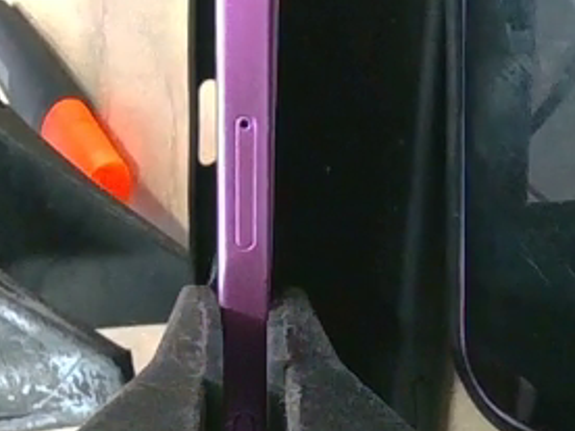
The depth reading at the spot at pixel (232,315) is 12.5 cm.
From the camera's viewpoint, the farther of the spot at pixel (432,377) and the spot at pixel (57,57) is the spot at pixel (57,57).
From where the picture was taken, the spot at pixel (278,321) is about 12.4 cm away.
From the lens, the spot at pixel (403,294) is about 15.9 cm away.
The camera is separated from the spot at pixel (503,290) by 13.4 cm.
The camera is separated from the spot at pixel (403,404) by 16.3 cm.
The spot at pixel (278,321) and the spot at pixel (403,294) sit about 4.0 cm from each other.
